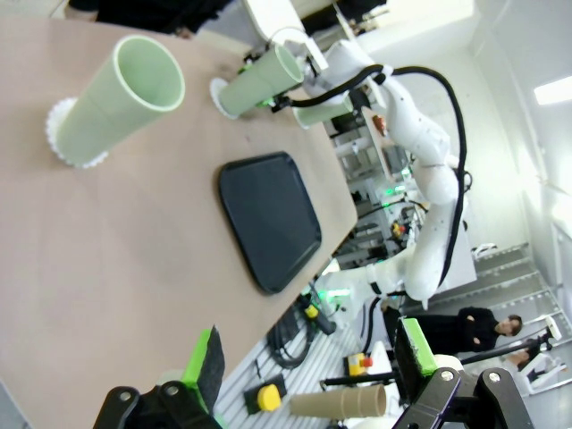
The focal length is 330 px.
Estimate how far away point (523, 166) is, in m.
3.701
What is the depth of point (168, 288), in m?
0.415
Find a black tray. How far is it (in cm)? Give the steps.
Location: (264, 198)
Edges: (249, 159), (295, 274)
Span in the image = sqrt((295 - 249)^2 + (274 - 159)^2) = 124 px
Real span: about 26.4 cm
Distance from the camera = focal length * real span / span in the image = 330 * 26.4 / 124 = 70.3 cm
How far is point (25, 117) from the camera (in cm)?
28.0
